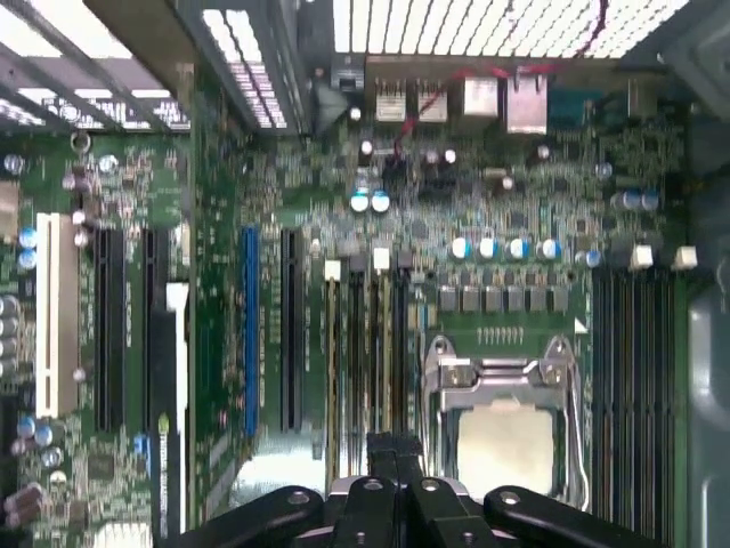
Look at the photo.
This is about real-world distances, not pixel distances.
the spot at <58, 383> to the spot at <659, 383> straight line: 26.8 cm.
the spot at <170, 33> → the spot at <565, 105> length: 16.7 cm.
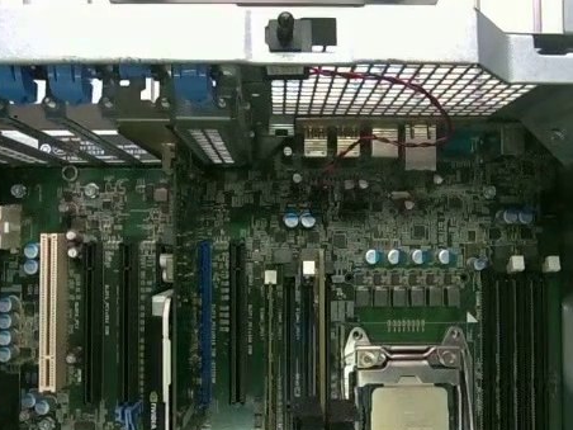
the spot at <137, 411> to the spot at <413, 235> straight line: 18.3 cm.
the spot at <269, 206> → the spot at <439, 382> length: 13.7 cm.
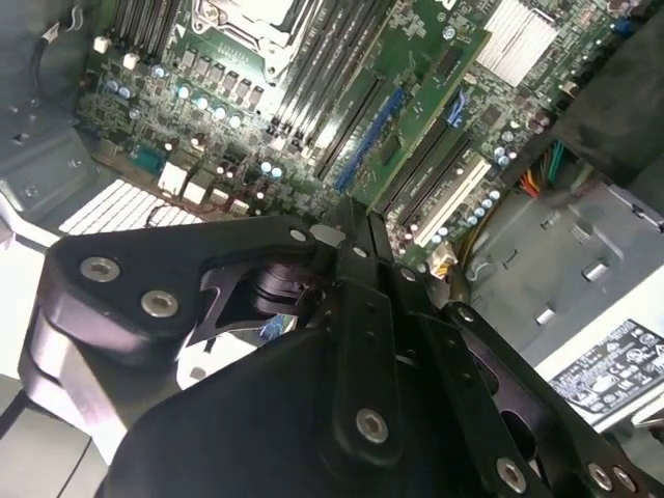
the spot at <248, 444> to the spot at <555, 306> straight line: 23.4 cm.
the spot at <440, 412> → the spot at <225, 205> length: 28.3 cm.
